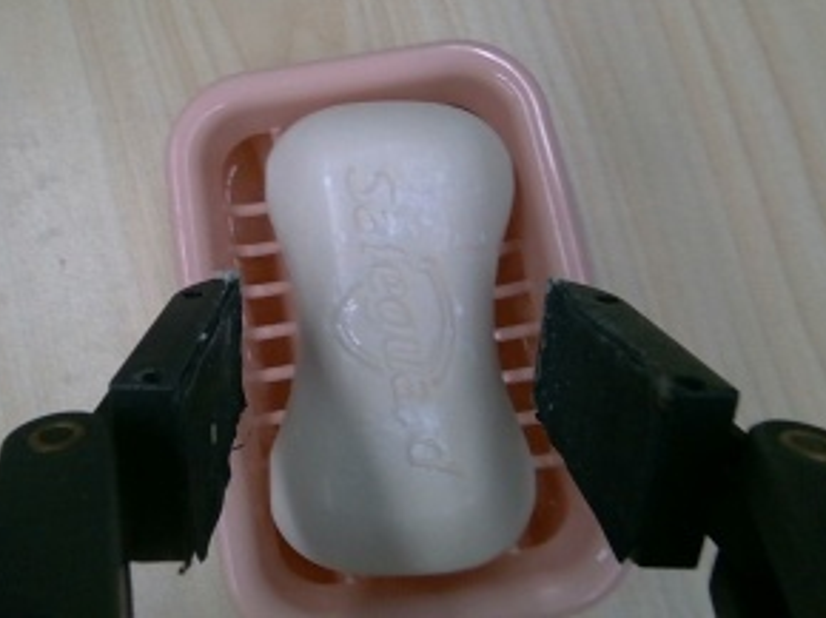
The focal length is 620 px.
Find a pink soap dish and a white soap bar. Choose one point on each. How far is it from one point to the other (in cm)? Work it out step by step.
Pink soap dish: at (553, 571), depth ≈ 12.2 cm
White soap bar: at (403, 482), depth ≈ 10.9 cm
Offset in the image plane ≈ 3.9 cm
Depth offset = 12.2 − 10.9 = 1.3 cm
Straight-line distance = √(offset in the image plane² + depth offset²) = √(3.9² + 1.3²) = 4.1 cm
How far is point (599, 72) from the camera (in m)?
0.17
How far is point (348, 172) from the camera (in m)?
0.12
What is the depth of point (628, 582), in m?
0.15
